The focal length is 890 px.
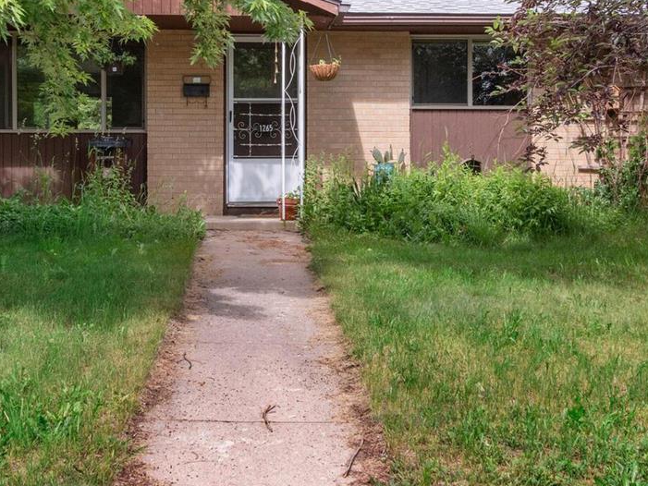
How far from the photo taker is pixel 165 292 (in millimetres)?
7340

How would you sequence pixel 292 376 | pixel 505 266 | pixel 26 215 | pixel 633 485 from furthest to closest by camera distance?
pixel 26 215 > pixel 505 266 > pixel 292 376 > pixel 633 485

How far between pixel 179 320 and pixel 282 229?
520cm

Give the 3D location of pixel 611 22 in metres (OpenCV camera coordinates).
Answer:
(2.53, -1.95, 7.75)

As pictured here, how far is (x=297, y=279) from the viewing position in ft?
28.8

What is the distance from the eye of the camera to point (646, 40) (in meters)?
7.67

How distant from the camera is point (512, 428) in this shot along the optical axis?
438 cm

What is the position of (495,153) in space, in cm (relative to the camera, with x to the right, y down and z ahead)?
(264, -139, 1379)

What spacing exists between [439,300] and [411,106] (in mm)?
7269

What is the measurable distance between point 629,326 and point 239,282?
3.70m

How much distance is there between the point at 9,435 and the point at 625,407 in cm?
302

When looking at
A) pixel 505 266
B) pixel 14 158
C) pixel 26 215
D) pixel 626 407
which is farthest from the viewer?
pixel 14 158

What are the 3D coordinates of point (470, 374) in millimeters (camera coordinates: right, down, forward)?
(824, 734, 5171)

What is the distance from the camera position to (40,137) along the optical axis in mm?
12777

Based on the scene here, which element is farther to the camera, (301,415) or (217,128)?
(217,128)

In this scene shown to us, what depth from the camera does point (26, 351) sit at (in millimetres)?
5376

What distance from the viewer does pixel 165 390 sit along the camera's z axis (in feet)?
17.7

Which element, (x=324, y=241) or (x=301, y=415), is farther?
(x=324, y=241)

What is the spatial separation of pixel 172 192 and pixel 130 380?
828 cm

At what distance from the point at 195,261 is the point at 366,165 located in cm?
464

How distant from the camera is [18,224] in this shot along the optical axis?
10.0 m

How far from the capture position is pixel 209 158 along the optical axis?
43.2 ft

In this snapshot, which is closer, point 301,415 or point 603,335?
point 301,415
